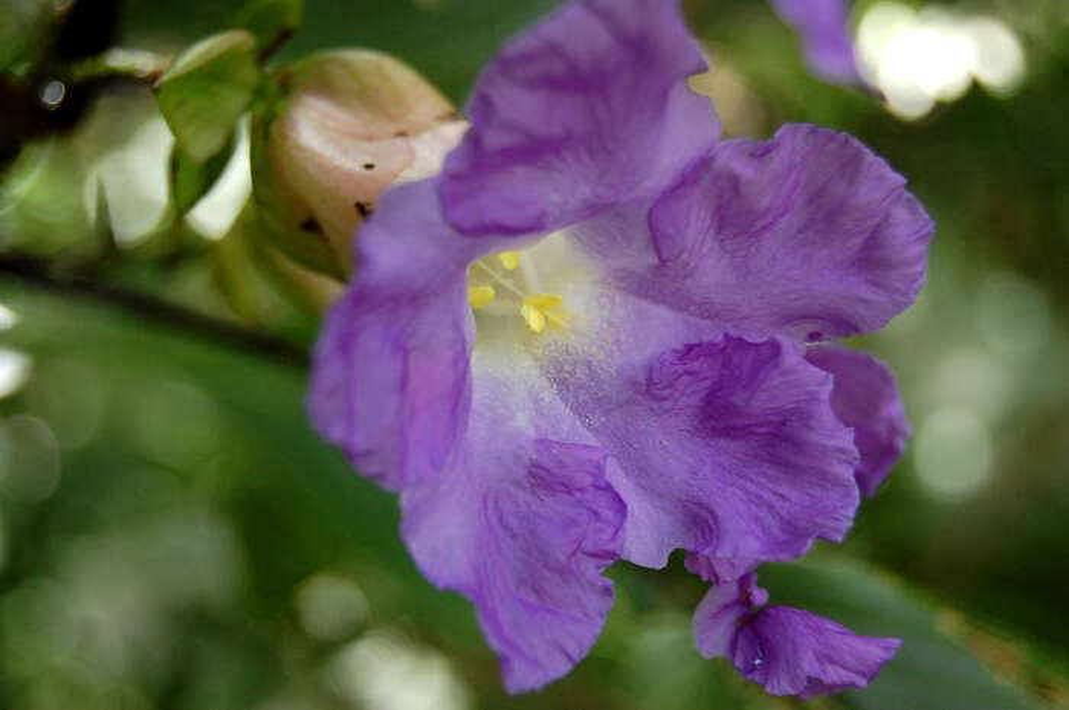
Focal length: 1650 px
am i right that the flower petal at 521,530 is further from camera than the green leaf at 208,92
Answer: No
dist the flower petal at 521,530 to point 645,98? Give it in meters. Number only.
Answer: 0.037
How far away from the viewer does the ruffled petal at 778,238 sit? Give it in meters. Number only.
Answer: 0.143
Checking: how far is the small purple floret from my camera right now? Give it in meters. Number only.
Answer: 0.139
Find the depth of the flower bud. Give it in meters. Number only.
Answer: 0.154
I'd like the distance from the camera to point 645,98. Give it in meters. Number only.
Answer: 0.132
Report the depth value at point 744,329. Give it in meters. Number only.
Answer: 0.148
